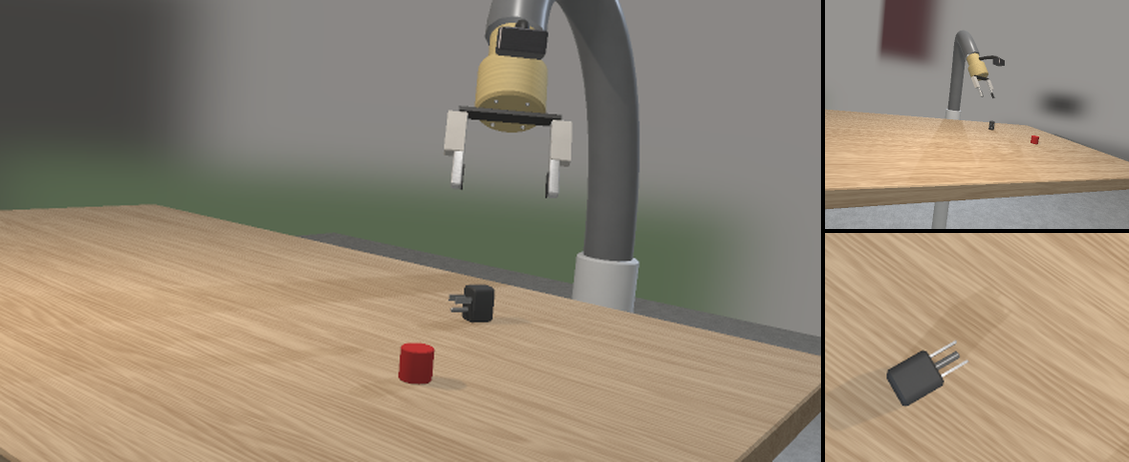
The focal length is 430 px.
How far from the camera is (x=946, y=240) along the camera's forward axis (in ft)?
0.930

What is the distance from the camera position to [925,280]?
0.908 ft

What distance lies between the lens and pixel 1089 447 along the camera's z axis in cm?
28.3

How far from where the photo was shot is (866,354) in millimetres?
262

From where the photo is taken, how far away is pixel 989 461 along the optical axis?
0.268 meters

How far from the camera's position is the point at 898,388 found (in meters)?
0.228

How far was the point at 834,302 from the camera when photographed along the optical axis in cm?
26.2

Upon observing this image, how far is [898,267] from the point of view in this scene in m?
0.274
